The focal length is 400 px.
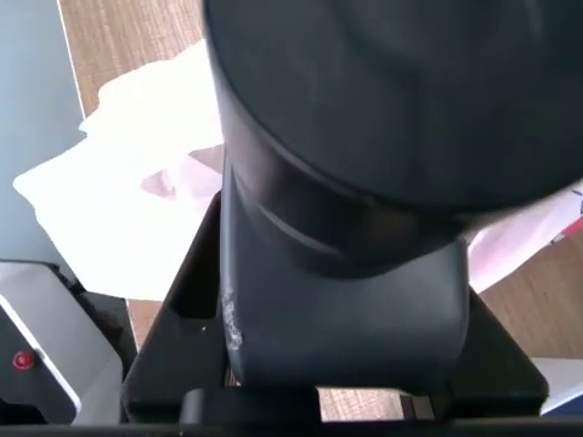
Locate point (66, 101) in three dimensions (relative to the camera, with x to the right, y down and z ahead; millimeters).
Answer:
(-600, -313, 1010)

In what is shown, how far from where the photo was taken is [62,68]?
3.421 ft

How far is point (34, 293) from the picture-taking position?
725mm

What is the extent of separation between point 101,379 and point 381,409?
65.6 cm

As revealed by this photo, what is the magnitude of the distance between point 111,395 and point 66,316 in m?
0.17

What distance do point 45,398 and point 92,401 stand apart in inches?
3.12

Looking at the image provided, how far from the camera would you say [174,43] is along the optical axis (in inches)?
11.48

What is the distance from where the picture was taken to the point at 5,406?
0.66 meters

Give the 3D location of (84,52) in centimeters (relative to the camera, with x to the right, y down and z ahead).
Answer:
(-15.1, -12.1, 27.7)

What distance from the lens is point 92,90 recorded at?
0.27 metres

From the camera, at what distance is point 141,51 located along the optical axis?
11.20 inches

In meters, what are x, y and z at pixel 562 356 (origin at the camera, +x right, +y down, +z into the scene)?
(0.171, 0.087, 0.257)

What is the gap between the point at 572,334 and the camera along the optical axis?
10.34 inches

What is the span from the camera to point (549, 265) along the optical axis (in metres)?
0.28

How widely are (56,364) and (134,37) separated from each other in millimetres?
643

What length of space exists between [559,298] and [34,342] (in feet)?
2.58

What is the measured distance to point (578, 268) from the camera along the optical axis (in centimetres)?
28.0
